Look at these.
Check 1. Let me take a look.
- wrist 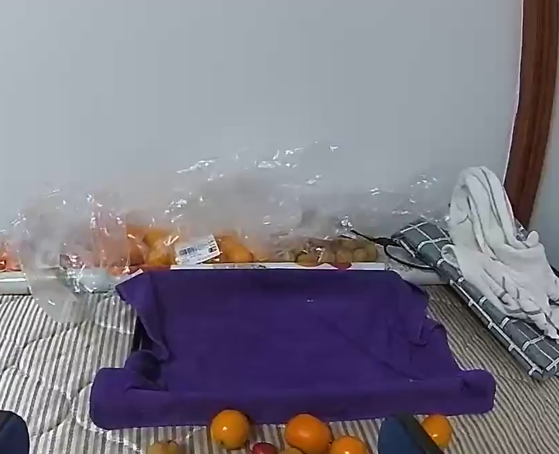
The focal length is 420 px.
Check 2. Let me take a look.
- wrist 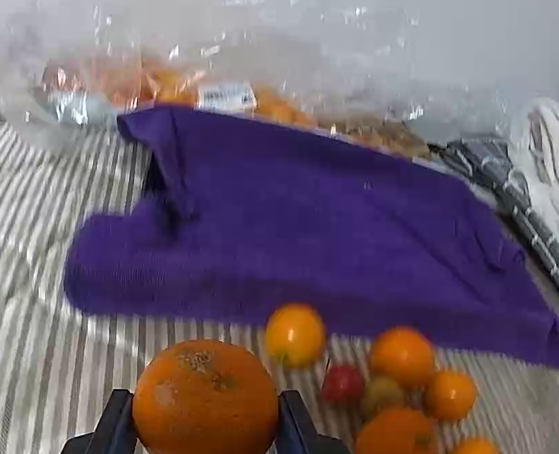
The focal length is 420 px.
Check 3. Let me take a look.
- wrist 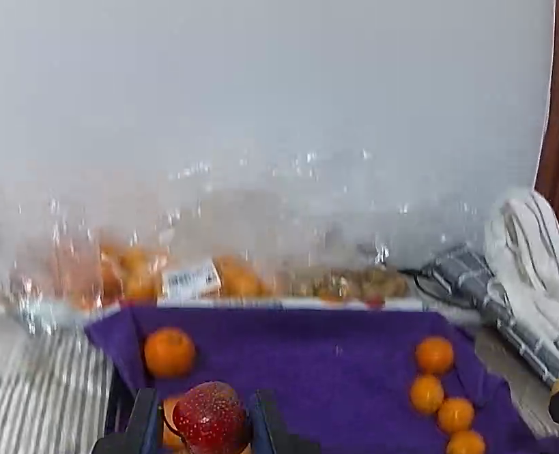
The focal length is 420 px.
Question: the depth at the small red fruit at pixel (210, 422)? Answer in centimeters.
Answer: 10.3 cm.

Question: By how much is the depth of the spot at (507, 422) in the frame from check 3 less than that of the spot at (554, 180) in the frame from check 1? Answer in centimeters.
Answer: 40.2 cm.

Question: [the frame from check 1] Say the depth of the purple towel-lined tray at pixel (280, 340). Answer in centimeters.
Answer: 45.1 cm.

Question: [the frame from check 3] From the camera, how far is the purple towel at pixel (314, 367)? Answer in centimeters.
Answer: 36.3 cm.

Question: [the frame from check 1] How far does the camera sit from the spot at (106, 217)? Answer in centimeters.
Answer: 53.4 cm.

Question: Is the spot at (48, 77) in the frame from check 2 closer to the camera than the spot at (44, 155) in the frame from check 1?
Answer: Yep.

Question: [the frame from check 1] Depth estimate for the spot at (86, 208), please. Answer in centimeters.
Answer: 53.2 cm.

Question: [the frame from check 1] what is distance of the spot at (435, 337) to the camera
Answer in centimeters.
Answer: 43.8 cm.

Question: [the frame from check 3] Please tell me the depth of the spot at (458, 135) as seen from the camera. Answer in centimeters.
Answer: 59.9 cm.

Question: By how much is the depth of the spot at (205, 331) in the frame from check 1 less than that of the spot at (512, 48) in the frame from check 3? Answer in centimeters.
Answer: 12.8 cm.

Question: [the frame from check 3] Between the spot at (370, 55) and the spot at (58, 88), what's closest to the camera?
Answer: The spot at (58, 88).

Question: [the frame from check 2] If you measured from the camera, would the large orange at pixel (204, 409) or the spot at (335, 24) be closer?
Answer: The large orange at pixel (204, 409).

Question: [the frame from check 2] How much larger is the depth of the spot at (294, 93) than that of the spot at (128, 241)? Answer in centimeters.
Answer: 25.1 cm.

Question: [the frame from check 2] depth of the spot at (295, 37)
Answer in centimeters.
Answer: 45.2 cm.

